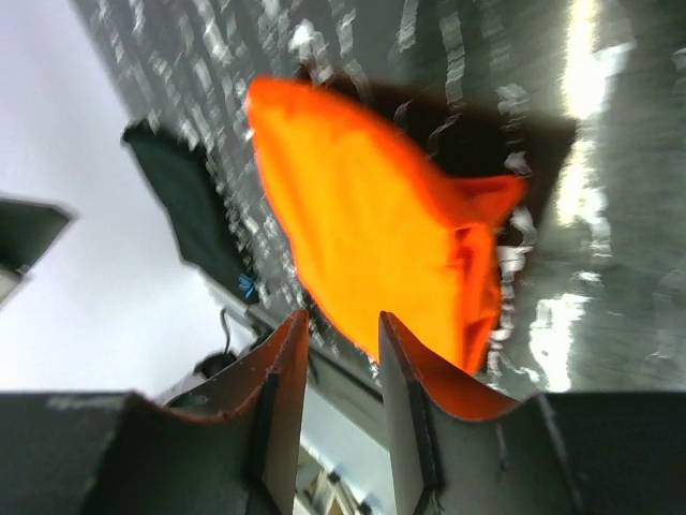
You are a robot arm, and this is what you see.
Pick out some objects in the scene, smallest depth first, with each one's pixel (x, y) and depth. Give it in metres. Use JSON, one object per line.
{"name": "orange cloth", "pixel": [372, 225], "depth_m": 0.261}
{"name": "black cloth", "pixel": [179, 176], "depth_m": 0.592}

